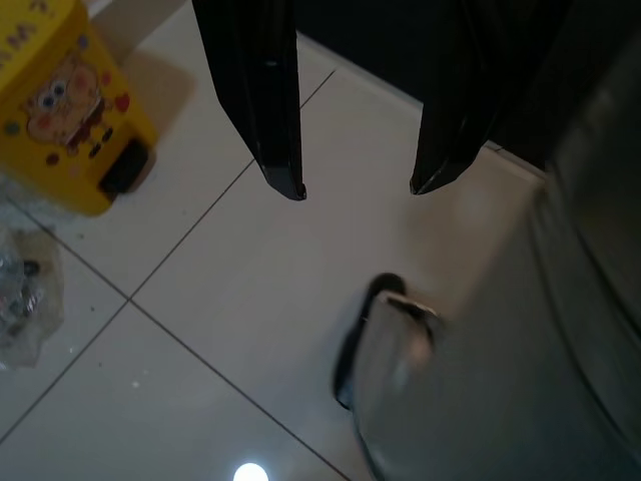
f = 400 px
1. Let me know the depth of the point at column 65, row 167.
Its depth is about 19.3 inches.
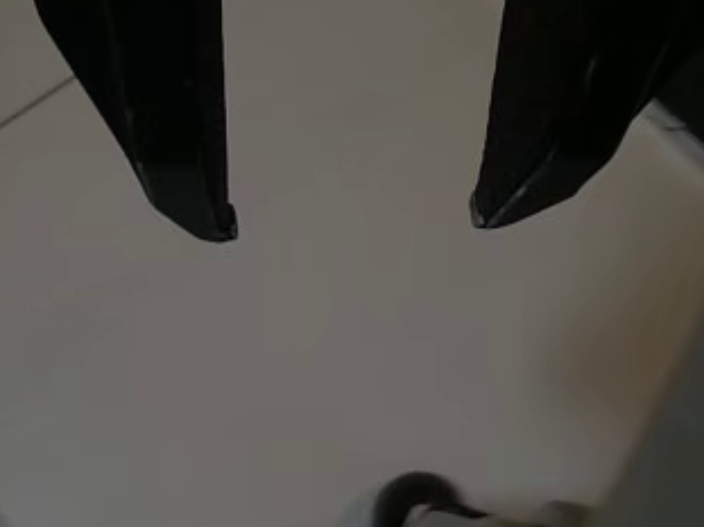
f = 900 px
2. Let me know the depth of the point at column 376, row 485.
Its depth is about 22.6 inches.
